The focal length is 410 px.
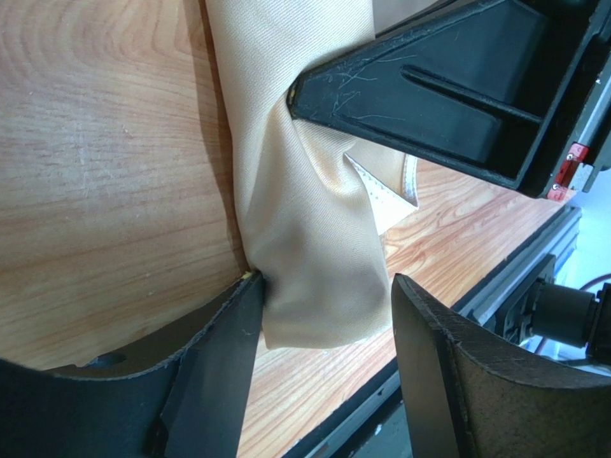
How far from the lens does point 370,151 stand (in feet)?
0.526

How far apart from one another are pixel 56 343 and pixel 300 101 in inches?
3.71

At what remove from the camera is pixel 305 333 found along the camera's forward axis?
0.501ft

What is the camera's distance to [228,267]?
14.5 centimetres

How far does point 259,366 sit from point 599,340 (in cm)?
38.6

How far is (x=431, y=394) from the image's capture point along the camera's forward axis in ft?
0.301

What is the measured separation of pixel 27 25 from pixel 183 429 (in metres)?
0.090

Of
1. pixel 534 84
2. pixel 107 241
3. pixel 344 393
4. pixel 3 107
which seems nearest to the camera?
pixel 3 107

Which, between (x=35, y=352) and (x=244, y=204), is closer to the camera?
(x=35, y=352)

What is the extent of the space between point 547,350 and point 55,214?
1.791ft

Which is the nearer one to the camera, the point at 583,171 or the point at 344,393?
the point at 583,171

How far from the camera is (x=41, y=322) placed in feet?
0.343

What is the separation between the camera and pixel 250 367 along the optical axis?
13.3cm

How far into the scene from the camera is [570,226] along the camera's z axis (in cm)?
61.8

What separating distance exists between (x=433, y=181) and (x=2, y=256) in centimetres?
21.4

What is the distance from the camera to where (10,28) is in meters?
0.090

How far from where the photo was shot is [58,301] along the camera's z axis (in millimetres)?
107

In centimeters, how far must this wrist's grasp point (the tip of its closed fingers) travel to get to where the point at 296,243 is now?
2.1

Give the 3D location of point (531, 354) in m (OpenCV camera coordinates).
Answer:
(0.043, 0.024, 0.076)

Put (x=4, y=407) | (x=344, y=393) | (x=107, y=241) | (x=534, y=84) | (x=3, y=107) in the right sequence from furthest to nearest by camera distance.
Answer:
(x=344, y=393)
(x=534, y=84)
(x=107, y=241)
(x=3, y=107)
(x=4, y=407)

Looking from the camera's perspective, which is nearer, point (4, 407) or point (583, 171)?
point (4, 407)

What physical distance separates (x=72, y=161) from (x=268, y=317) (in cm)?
8.2

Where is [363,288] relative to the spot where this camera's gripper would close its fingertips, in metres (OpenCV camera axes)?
(0.014, 0.001, -0.002)

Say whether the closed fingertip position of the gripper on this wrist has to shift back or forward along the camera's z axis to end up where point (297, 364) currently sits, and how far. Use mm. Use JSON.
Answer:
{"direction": "forward", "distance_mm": 34}

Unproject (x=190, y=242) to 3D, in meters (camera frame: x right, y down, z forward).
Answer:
(-0.036, 0.004, 0.132)

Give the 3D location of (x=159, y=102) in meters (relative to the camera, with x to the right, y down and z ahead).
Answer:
(-0.040, -0.035, 0.116)

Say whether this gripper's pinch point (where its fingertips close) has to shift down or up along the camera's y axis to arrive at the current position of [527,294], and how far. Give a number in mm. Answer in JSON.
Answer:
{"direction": "down", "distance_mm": 51}
